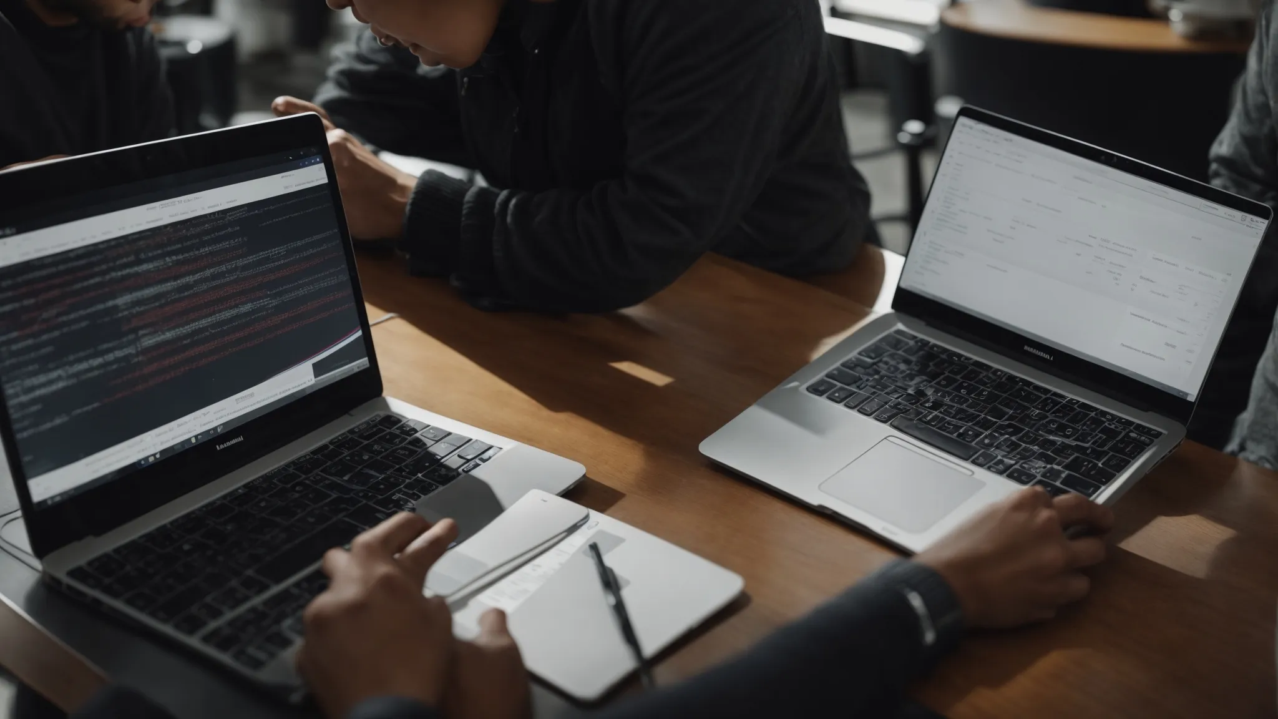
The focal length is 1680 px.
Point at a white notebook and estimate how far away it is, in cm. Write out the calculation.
Pixel: (583, 610)
Edge pixels: (458, 633), (736, 575)
Size in the image = sqrt((736 - 458)^2 + (633 - 575)^2) = 284 px
Actual size: about 18.2 cm
Depth = focal length * actual size / size in the image = 1680 * 18.2 / 284 = 107.7 cm
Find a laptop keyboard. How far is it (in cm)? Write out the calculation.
Pixel: (276, 537)
Edge pixels: (138, 610), (468, 438)
Size in the image = sqrt((468 - 138)^2 + (610 - 438)^2) = 372 px
Actual size: about 24.5 cm
Depth = focal length * actual size / size in the image = 1680 * 24.5 / 372 = 110.6 cm
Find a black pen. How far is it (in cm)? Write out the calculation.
Pixel: (621, 614)
Edge pixels: (592, 542), (651, 687)
Size in the image = sqrt((651 - 592)^2 + (687 - 542)^2) = 157 px
Actual size: about 9.9 cm
Depth = focal length * actual size / size in the image = 1680 * 9.9 / 157 = 105.9 cm
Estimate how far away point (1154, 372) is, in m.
1.25
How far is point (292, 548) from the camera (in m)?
1.10
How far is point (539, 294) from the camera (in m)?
1.45
